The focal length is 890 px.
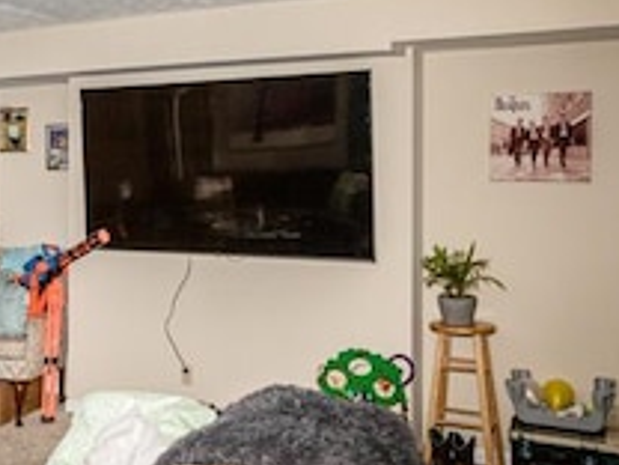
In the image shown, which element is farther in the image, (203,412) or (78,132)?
(78,132)

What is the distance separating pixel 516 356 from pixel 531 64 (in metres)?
1.40

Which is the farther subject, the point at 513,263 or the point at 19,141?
the point at 19,141

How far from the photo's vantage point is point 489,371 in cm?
455

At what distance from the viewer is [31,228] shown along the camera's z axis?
19.2 feet

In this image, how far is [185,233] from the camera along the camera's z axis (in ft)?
16.1

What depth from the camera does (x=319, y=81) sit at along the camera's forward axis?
460 centimetres

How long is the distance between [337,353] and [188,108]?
59.0 inches

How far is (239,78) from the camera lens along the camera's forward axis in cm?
477

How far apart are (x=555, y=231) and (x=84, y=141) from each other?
2.48 m

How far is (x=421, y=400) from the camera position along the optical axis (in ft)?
15.8

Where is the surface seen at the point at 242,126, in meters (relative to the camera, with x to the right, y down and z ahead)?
(-0.37, -0.55, 4.73)

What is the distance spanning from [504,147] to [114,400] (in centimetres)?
259

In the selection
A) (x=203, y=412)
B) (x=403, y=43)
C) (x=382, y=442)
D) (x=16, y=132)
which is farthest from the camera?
(x=16, y=132)

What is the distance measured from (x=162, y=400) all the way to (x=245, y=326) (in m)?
2.12

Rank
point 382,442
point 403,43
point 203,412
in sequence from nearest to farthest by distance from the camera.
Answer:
point 382,442 → point 203,412 → point 403,43

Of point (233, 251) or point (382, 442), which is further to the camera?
point (233, 251)

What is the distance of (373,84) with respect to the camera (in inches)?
183

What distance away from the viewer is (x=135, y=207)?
4.99 metres

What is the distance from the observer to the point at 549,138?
4.67 m

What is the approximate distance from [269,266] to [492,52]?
1.51 metres

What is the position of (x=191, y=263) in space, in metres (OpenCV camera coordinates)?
(-0.68, 0.18, 5.07)

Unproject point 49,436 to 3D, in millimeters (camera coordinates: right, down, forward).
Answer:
(-1394, 1108, 4629)
